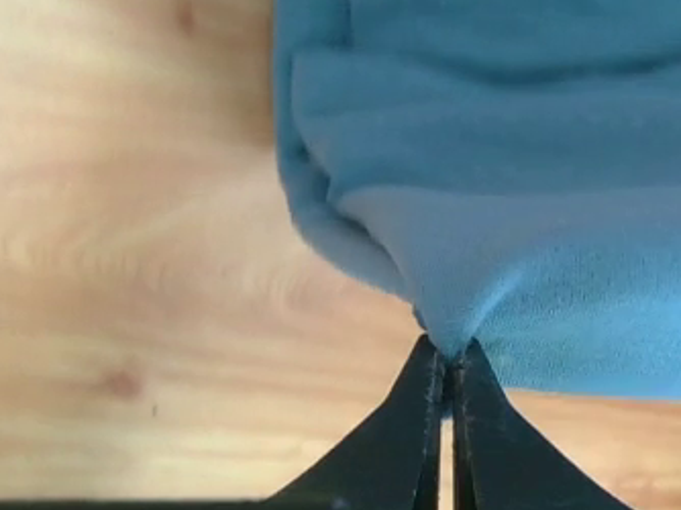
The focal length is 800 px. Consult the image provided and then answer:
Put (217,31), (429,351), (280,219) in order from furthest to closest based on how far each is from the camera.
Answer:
(280,219) > (217,31) > (429,351)

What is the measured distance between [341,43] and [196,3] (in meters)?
0.051

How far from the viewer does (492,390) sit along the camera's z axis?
11.1 centimetres

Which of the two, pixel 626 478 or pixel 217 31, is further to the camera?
pixel 626 478

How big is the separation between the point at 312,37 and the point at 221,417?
16.1cm

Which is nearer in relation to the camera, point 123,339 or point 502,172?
point 502,172

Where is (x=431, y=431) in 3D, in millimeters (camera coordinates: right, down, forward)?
(11, 22, 97)

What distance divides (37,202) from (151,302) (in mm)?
55

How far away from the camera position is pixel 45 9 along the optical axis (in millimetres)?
262

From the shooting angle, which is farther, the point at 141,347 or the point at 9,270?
the point at 141,347

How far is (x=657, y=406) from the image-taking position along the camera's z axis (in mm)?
421

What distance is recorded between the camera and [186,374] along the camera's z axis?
33.0 cm

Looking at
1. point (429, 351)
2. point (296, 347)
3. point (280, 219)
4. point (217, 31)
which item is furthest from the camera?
point (296, 347)

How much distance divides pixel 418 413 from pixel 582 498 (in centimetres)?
3.1

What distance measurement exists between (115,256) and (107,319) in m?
0.026

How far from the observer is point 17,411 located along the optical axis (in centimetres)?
31.7

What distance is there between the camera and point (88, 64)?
27.3 centimetres

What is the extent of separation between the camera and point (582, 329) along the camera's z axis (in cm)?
14.6

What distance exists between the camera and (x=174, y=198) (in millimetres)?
299

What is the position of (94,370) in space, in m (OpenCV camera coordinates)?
(-0.092, 0.044, 0.318)

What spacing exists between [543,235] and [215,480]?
253 mm

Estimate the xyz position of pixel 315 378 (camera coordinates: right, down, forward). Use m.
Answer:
(-0.010, 0.053, 0.349)

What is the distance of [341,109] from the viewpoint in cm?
27.3
